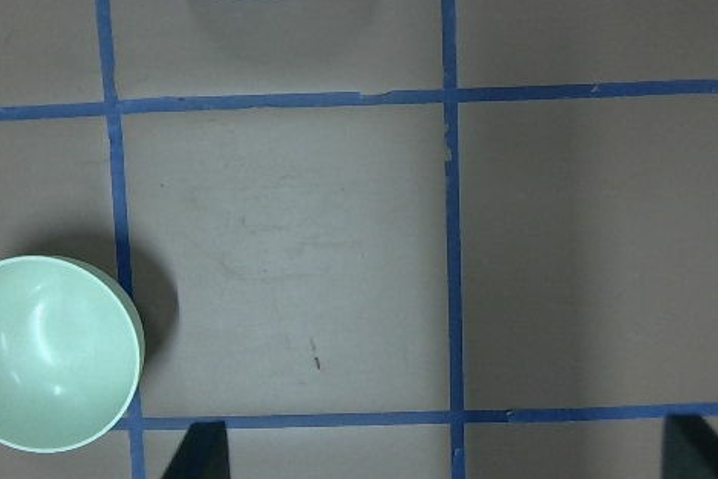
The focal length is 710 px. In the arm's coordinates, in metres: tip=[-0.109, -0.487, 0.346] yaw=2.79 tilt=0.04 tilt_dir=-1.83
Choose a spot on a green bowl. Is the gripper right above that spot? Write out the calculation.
Green bowl: pixel (39, 332)
Going straight down, the gripper lands at: (408, 223)
Gap right in the picture ≈ -0.272 m
Gap up in the picture ≈ -0.074 m
Picture right, in the arm's axes = (cos(yaw), sin(yaw)) = (cos(2.79), sin(2.79)) = (-0.939, 0.344)
Picture up, in the arm's axes = (-sin(yaw), cos(yaw)) = (-0.344, -0.939)
Move = gap right × picture right + gap up × picture up = -0.272 × (-0.939, 0.344) + (-0.074) × (-0.344, -0.939) = (0.281, -0.024) m
Goal = tip + move = (-0.109, -0.487) + (0.281, -0.024) = (0.172, -0.511) m
Distance to move = √(0.281² + (-0.024)²) = 0.282 m
Lined up (within 0.02 m)? 0.282 ≥ 0.02, so no
